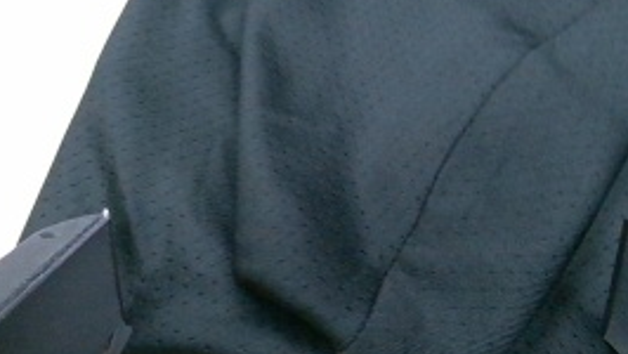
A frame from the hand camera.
Input: Camera-to-cloth @ [383, 164] range? Round it. (Use "NOT_FOUND" if it's out of view.)
Output: 6 inches
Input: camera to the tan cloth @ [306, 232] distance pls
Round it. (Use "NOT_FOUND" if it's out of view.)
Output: NOT_FOUND
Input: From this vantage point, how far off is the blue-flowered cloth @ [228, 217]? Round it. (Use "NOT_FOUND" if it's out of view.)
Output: NOT_FOUND
